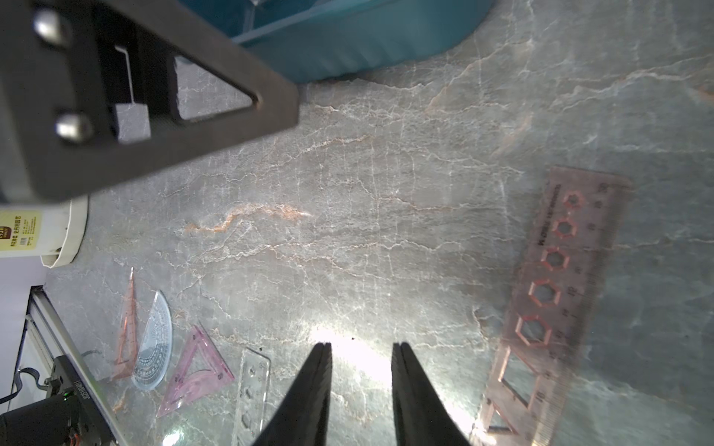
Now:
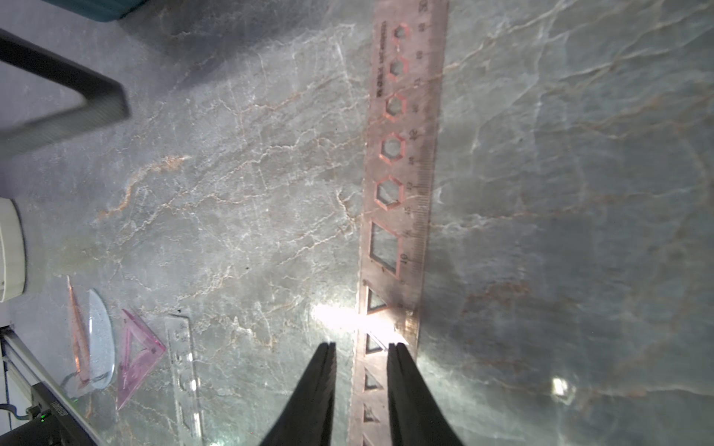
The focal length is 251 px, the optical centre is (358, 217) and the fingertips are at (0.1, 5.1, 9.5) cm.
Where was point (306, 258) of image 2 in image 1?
[424, 354]
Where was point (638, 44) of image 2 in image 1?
out of view
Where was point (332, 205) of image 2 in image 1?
[465, 317]
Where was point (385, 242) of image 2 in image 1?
[519, 372]
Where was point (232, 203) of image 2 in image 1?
[350, 273]
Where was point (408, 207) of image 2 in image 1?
[553, 351]
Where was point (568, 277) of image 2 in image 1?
out of view
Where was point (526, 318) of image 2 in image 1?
out of view
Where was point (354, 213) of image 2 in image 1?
[489, 334]
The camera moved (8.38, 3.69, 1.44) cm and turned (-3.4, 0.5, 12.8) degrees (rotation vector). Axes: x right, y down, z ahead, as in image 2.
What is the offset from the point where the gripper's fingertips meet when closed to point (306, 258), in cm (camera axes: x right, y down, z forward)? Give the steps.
Match in image 1: (424, 354)
Lens distortion: small
Corrected for the turn = (424, 354) rotated by (3.4, -0.5, -12.8) degrees = (446, 318)
Disparity in x = 446 - 306 = 140 px
Pixels from centre = 446 - 358 = 88 px
Depth = (focal length * move right - pixels from centre * move ahead) / disparity = (251 * 8.38 - 88 * 1.44) / 140 = (2103.38 - 126.72) / 140 = 1976.66 / 140 = 14.1 cm
Right of the camera = (x - centre x) * depth / focal length = (306 - 358) * 14.1 / 251 = -2.9 cm
Down from the camera = (y - centre y) * depth / focal length = (258 - 217) * 14.1 / 251 = 2.3 cm
Offset = (right, down, depth) - fingertips = (-2.9, 2.3, 14.1) - (0.1, 5.1, 9.5) = (-3.0, -2.8, 4.6) cm
Is that point where the fingertips would close? no
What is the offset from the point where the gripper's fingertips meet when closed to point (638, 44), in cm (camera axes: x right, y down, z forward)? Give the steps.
Match in image 1: out of view, so can't triangulate
Depth by eye: about 8.0 cm
Right of the camera: about 9.0 cm
Down from the camera: about -5.2 cm
Offset = (right, down, depth) - fingertips = (9.0, -5.2, 8.0) - (0.1, 5.1, 9.5) = (8.9, -10.3, -1.5) cm
Is that point where the fingertips would close? no
